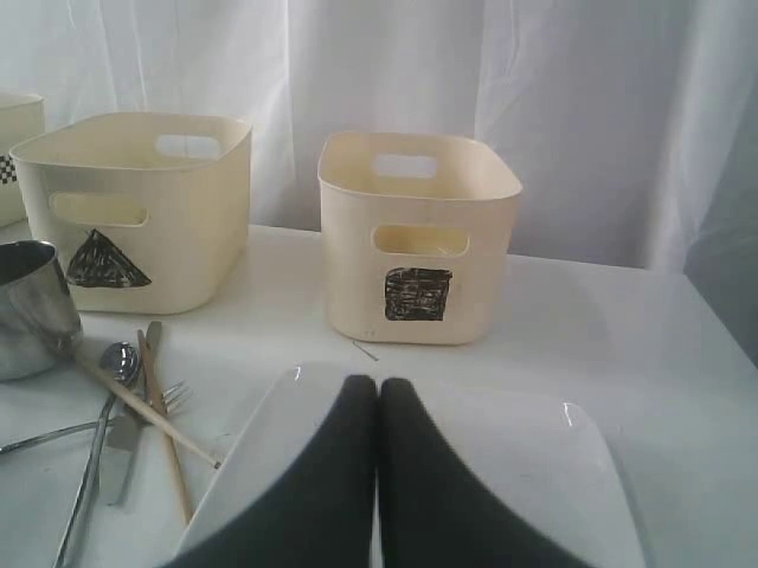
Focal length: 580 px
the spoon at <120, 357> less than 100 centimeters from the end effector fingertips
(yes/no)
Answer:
yes
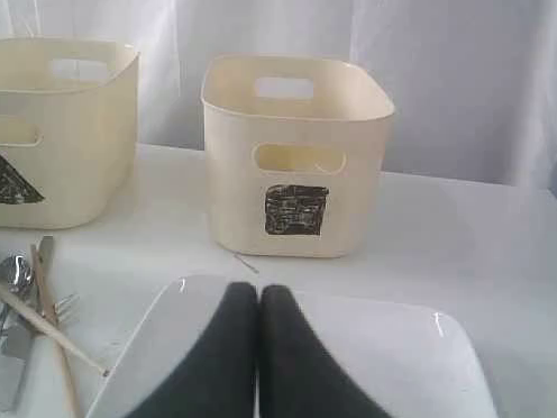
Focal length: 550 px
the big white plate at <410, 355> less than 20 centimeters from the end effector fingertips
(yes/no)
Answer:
no
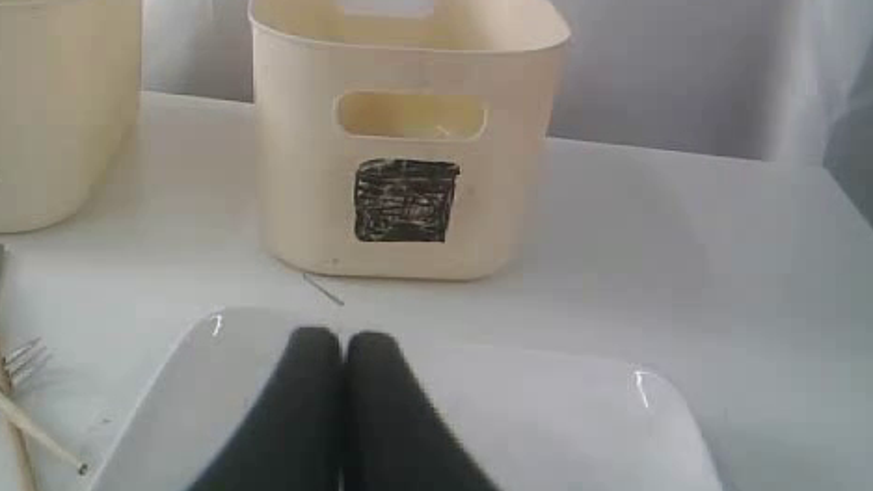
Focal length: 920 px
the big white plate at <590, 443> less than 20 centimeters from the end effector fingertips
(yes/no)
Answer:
no
